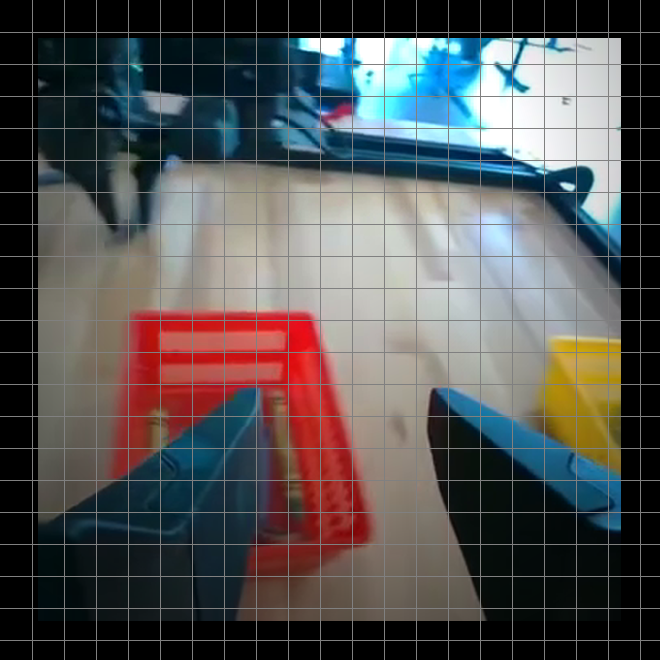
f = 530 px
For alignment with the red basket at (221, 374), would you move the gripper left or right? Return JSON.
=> {"value": "left"}
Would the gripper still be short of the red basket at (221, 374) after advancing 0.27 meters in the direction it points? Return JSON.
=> {"value": false}
